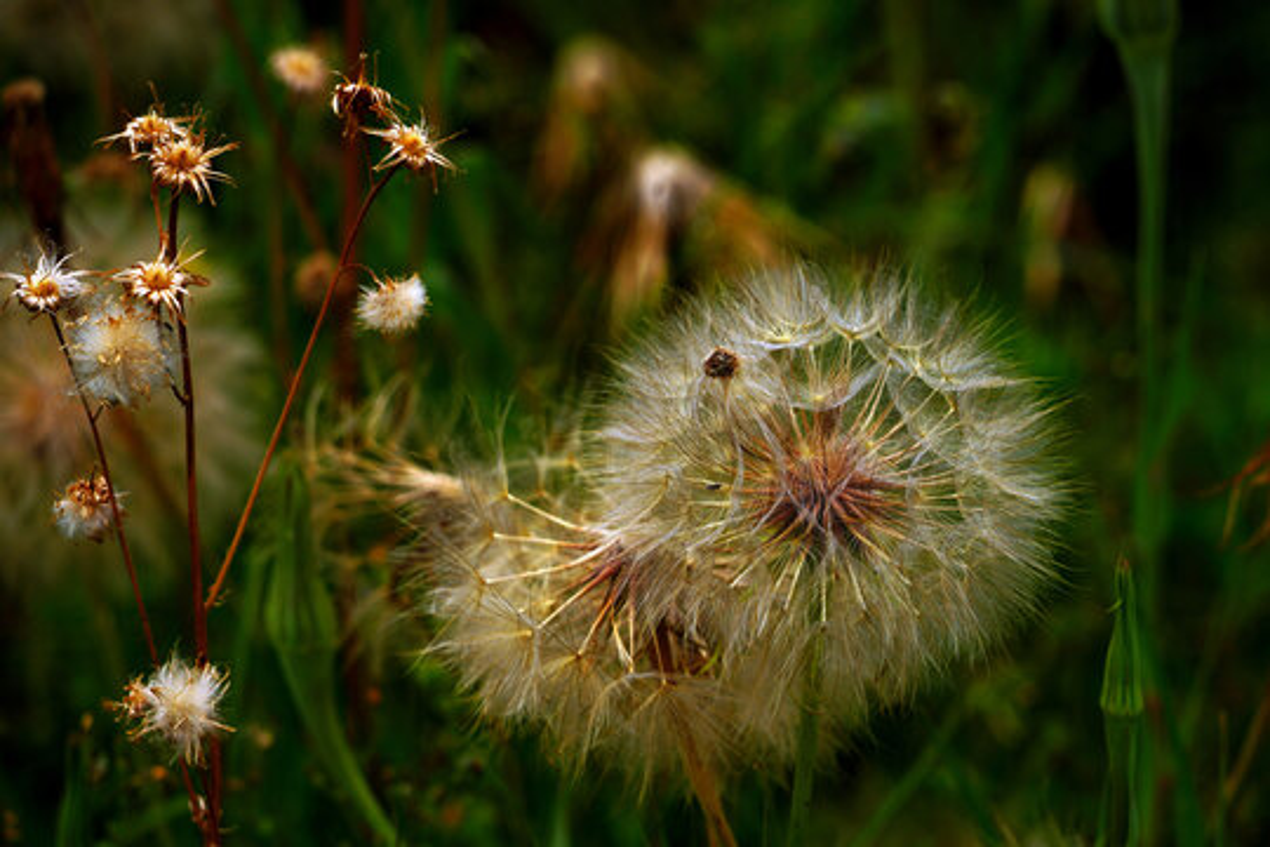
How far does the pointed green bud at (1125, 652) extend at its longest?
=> 2.9 centimeters
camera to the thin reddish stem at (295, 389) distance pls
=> 37.0 centimeters
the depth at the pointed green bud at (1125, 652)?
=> 37.6 centimeters
